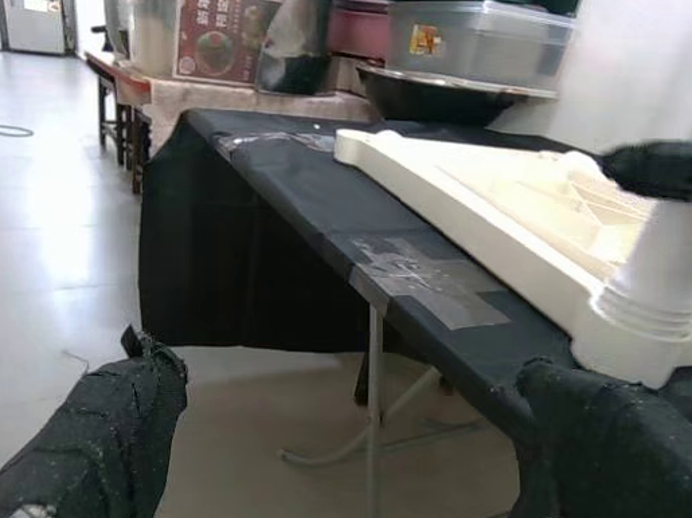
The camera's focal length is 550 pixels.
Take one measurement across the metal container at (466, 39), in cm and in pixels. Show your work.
True span: about 38.5 cm
Endpoints: (389, 32), (564, 50)
Span in the image = sqrt((564 - 389)^2 + (50 - 32)^2) = 176 px
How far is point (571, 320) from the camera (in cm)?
39.0
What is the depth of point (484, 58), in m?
1.110
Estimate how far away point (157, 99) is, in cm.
119.9
